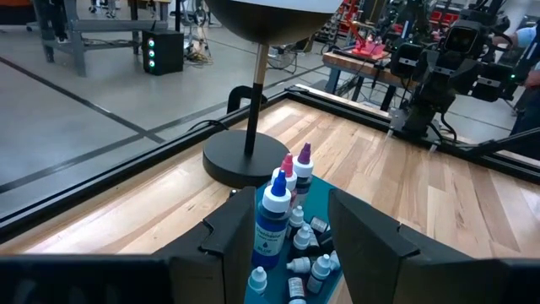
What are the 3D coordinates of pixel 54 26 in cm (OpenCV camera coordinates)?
(-274.8, -161.9, 341.9)

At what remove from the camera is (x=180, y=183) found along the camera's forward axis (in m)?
0.406

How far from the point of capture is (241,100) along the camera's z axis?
72.7cm

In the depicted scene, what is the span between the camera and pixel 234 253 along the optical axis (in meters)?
0.065

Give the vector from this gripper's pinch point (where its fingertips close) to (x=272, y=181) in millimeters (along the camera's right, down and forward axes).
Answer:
(-10, 11, 193)

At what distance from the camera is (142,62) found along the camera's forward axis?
4039mm

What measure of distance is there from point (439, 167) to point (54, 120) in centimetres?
275.8

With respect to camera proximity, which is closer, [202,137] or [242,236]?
[242,236]

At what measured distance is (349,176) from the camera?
0.511 metres

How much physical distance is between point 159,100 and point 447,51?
2.931 metres

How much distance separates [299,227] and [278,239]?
6.4 centimetres

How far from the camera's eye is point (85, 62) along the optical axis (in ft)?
11.886

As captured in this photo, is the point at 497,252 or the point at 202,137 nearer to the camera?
the point at 497,252

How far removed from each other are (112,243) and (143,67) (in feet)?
13.396

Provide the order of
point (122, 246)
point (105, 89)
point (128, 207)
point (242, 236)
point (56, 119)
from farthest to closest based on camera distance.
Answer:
point (105, 89)
point (56, 119)
point (128, 207)
point (122, 246)
point (242, 236)

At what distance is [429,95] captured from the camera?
0.641m

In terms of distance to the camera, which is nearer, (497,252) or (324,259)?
(324,259)

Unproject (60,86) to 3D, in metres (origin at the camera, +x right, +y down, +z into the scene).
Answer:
(-2.235, -0.720, 2.857)

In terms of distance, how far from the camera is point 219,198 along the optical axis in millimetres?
394

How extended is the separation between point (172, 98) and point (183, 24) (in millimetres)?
2615

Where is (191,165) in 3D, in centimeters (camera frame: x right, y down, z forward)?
(-13.3, 1.7, 45.2)

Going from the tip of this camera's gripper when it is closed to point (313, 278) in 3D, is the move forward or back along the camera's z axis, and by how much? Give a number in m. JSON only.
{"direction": "forward", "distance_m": 0.171}

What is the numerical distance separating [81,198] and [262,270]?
25.3cm

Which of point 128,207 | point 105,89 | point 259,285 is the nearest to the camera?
point 259,285

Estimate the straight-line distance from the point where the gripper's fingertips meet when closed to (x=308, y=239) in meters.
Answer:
0.213

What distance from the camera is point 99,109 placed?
100.94 inches

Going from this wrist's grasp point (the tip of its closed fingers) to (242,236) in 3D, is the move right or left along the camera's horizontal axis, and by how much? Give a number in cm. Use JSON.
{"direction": "left", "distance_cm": 1.8}
